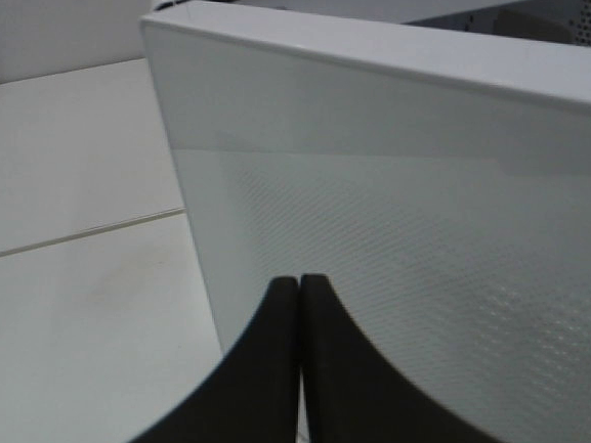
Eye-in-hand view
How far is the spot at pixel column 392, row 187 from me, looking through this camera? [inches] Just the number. 6.3
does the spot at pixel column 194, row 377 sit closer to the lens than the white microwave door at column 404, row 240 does no
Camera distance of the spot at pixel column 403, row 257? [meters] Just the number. 0.174
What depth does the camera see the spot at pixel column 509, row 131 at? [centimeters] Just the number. 12.2
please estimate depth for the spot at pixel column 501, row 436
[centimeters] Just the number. 18.1
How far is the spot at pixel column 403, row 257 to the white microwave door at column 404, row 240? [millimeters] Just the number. 7
